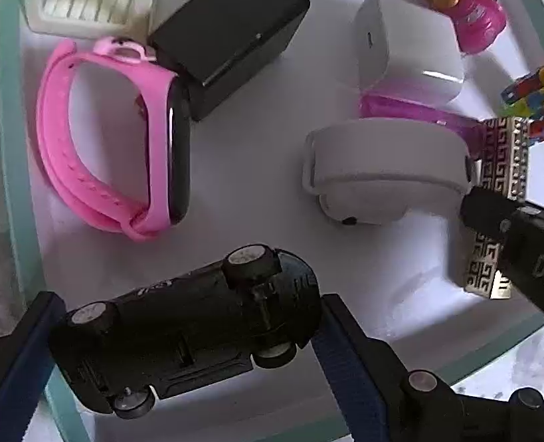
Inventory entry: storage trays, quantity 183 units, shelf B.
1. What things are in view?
Tray, pink watch or band, black toy car, black box, white rounded object, white block, patterned strip, colourful items, gripper parts
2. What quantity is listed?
183 units
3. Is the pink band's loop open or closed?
Closed
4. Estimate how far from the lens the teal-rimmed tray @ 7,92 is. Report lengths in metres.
about 0.106 m
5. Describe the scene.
A white tray with a teal rim holds an assortment of small items, seen from above. A pink-strapped watch or band lies near a black box, with a black toy car below and white objects to the right. Dark gripper parts show at the edges of the view.
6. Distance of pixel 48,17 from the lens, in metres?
about 0.125 m
